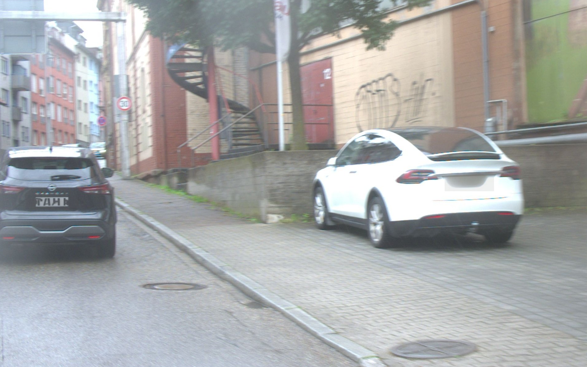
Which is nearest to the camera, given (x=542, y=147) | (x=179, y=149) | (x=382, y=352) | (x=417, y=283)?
(x=382, y=352)

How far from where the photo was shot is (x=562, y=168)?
20355mm

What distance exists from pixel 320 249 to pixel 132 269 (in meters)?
2.89

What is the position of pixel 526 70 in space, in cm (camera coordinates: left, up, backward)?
(-516, 249, -2342)

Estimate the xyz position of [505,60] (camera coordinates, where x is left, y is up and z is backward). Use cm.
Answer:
(-480, 277, -2394)

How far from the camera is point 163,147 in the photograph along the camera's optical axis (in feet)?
121

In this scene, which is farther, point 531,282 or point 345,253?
point 345,253

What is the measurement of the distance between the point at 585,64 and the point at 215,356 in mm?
15305

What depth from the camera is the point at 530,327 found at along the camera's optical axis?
9.32m

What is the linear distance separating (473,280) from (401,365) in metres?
4.54

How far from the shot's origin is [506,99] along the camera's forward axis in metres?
24.0

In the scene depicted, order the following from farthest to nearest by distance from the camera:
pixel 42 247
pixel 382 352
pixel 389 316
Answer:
1. pixel 42 247
2. pixel 389 316
3. pixel 382 352

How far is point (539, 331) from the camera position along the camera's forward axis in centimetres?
911

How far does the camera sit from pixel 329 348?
8.80 metres

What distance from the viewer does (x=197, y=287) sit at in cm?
1317

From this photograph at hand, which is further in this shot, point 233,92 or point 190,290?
point 233,92

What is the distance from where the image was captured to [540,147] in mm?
22160

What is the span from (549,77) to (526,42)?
3.21 feet

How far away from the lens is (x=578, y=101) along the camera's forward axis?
2219cm

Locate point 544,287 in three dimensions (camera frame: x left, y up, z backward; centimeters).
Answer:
(-279, -114, -1178)

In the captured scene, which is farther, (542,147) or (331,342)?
(542,147)

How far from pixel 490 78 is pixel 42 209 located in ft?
44.3

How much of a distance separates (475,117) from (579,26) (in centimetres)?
380
